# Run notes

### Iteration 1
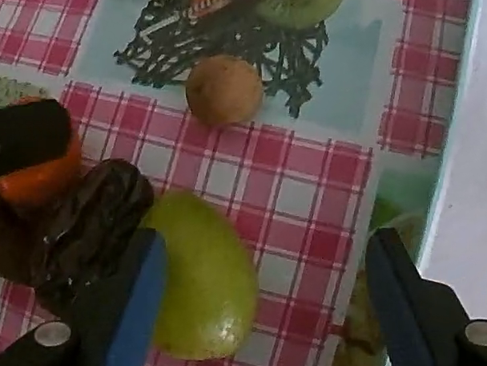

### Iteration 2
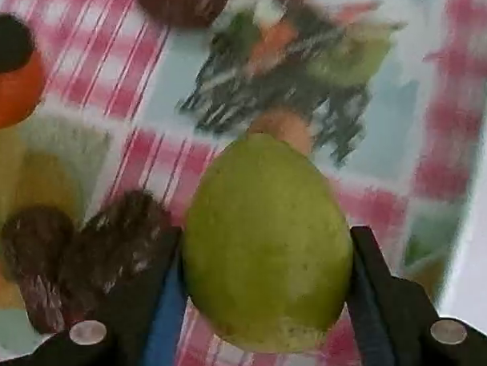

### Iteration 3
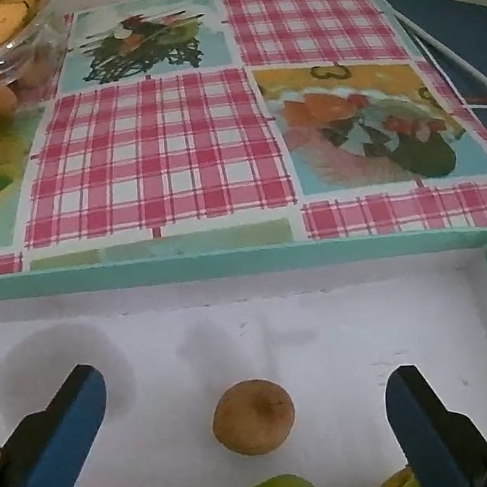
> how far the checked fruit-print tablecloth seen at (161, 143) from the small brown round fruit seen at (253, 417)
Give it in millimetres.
Roughly 140 millimeters
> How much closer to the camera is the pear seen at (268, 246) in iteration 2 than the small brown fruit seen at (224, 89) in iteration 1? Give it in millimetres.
60 millimeters
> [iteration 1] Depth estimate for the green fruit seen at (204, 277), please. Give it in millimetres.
Roughly 129 millimeters
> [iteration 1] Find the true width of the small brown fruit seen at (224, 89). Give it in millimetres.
Roughly 26 millimeters
